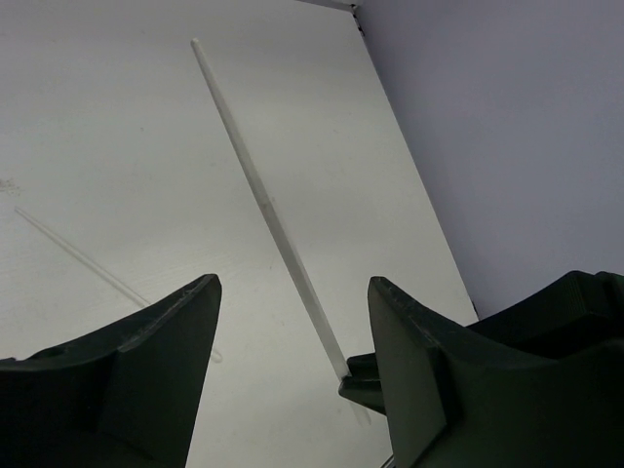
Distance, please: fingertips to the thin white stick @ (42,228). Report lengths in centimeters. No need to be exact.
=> 29 cm
